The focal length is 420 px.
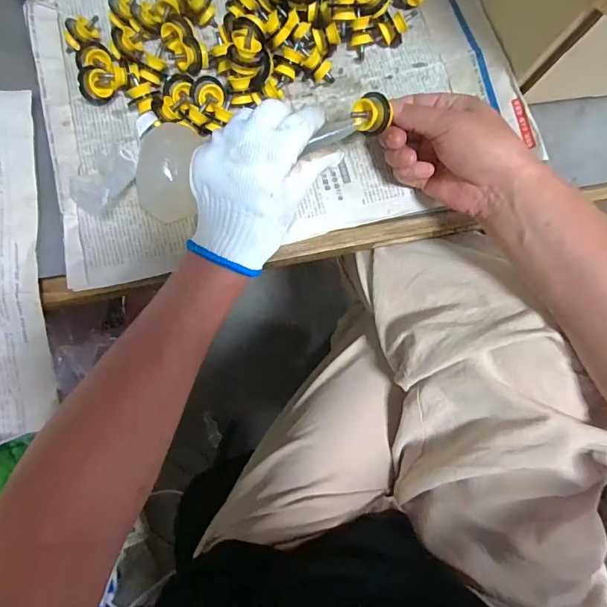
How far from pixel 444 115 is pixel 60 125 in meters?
0.350

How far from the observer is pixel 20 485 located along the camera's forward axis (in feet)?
0.859

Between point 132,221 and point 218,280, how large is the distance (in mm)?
119

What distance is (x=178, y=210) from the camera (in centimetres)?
35.4

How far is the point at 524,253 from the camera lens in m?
0.329

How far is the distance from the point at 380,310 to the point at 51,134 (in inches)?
14.49

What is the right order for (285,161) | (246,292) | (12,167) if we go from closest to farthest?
1. (285,161)
2. (12,167)
3. (246,292)

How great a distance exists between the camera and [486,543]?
0.379 metres

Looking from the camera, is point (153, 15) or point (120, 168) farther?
point (153, 15)

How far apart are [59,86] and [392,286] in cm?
38.6

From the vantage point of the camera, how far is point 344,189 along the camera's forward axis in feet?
1.299

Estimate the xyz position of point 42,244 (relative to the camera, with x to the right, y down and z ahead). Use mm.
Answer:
(-242, -56, 369)

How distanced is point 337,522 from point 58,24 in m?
0.544

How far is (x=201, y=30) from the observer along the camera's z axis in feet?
1.323

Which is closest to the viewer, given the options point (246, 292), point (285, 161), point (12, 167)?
point (285, 161)

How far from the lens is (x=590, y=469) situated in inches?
14.22

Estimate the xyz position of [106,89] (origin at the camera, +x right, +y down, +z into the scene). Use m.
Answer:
(-0.191, -0.207, 0.375)

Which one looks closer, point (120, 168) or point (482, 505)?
point (120, 168)

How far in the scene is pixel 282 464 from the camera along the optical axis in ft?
1.432

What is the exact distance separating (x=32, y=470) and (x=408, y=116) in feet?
1.223

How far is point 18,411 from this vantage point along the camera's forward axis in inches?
15.80

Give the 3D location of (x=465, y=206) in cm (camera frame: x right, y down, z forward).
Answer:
(13.3, -8.1, 35.1)

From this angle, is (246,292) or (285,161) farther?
(246,292)
